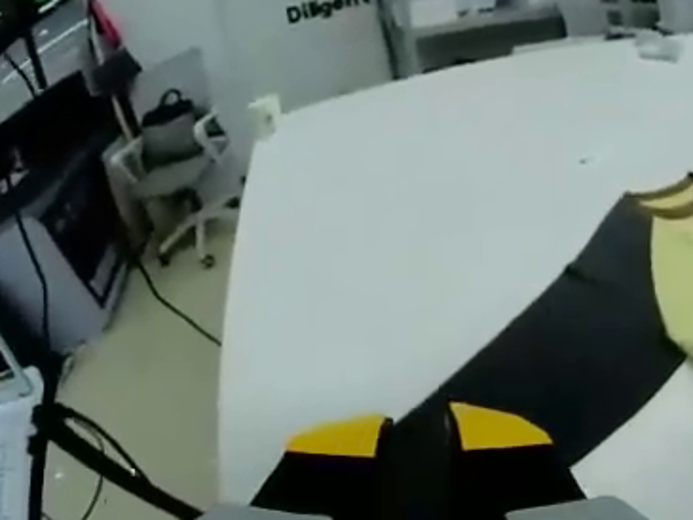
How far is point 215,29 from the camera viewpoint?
1.92 meters

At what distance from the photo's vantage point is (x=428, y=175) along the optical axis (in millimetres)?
535

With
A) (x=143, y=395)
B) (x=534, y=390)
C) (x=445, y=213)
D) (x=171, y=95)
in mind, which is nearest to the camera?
(x=534, y=390)

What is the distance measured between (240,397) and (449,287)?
8.65 inches

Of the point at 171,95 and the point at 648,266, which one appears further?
the point at 171,95

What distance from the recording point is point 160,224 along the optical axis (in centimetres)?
233.3

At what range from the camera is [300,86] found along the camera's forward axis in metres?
2.42

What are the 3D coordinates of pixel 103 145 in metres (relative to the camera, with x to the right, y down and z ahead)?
(-1.391, -0.589, 1.900)

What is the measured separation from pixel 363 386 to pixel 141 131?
209.1 centimetres

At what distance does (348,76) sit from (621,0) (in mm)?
1867

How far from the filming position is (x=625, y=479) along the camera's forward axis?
0.19 meters

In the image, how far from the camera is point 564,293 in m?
0.32

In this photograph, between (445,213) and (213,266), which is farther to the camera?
(213,266)

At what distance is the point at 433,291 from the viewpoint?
14.72 inches

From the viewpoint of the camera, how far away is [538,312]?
0.31 meters

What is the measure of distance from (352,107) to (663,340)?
78.0 centimetres

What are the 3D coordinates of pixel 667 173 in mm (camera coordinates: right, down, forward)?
(408, -105, 389)
